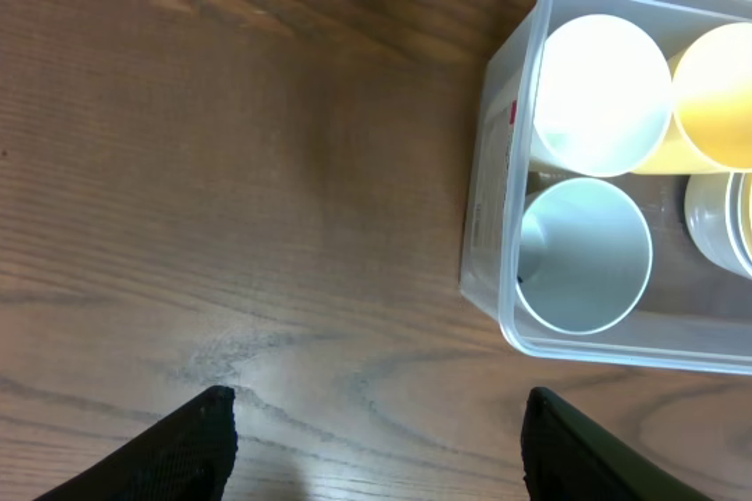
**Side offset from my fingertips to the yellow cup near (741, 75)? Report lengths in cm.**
20.0 centimeters to the right, roughly.

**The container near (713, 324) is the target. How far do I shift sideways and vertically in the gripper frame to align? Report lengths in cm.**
Go 25.4 centimeters to the right and 12.3 centimeters down.

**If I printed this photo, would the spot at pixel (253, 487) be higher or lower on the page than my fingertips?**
The spot at pixel (253, 487) is lower in the photo.

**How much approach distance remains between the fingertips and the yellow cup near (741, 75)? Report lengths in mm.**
Around 189 millimeters forward.

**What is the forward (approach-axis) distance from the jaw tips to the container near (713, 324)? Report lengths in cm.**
20.5 centimeters.

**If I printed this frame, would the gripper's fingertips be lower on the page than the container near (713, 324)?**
Yes.

